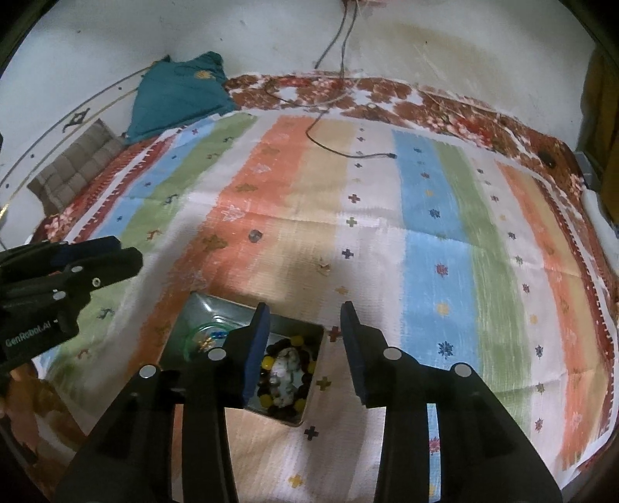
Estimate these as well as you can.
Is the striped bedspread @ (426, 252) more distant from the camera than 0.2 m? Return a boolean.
true
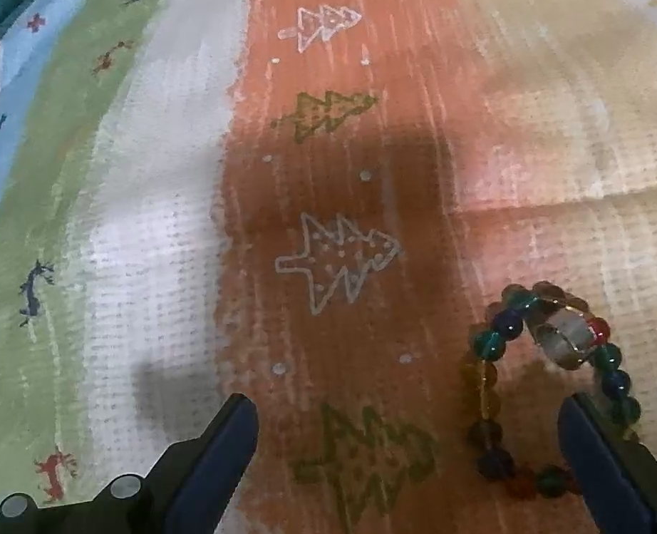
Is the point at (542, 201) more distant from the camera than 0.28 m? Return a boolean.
false
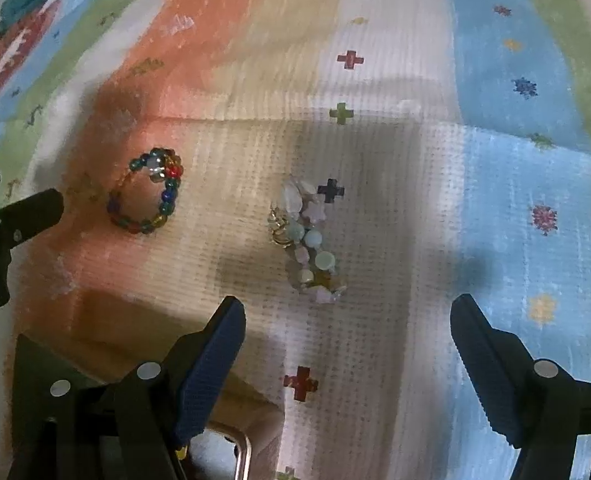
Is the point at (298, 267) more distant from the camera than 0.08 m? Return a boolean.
true
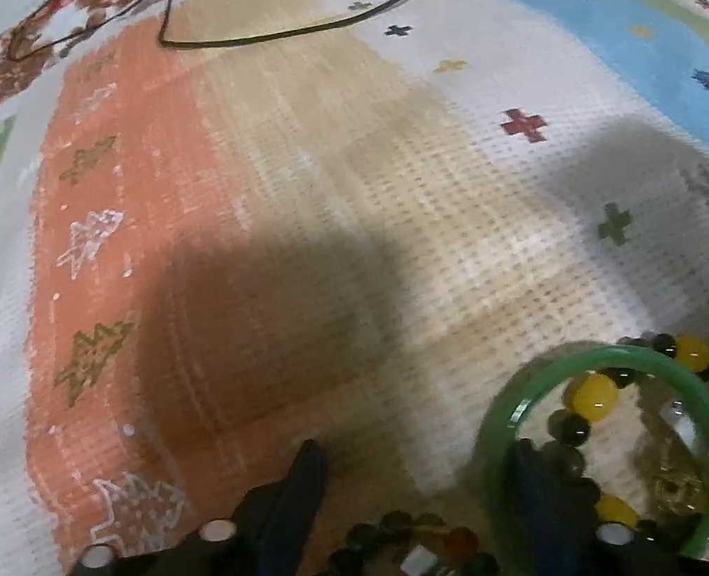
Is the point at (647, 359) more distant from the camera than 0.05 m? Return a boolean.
true
